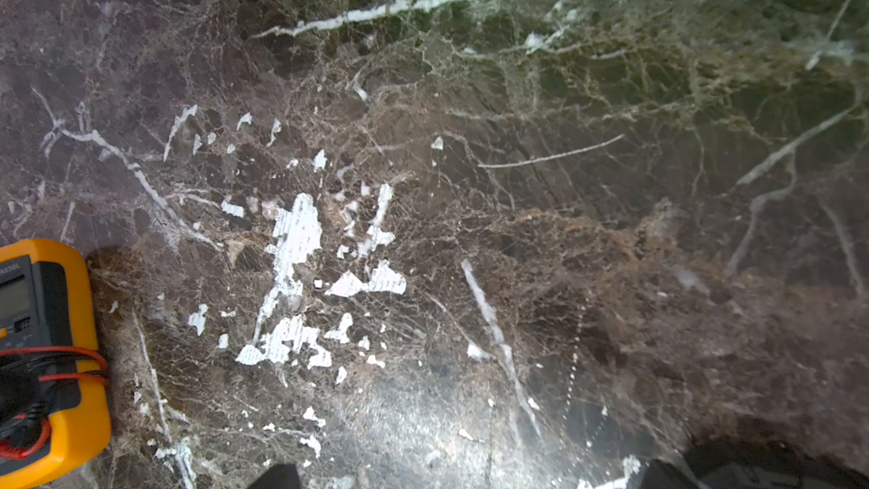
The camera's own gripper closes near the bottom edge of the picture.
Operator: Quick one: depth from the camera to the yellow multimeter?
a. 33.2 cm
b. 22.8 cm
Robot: b. 22.8 cm
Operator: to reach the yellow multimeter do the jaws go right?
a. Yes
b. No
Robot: b. No
